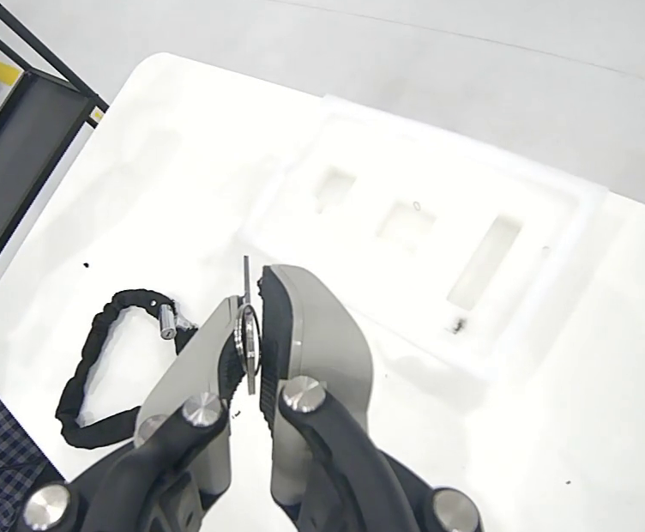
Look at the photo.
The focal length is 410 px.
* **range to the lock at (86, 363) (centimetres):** 49
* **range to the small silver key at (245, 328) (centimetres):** 11
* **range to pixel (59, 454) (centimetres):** 48
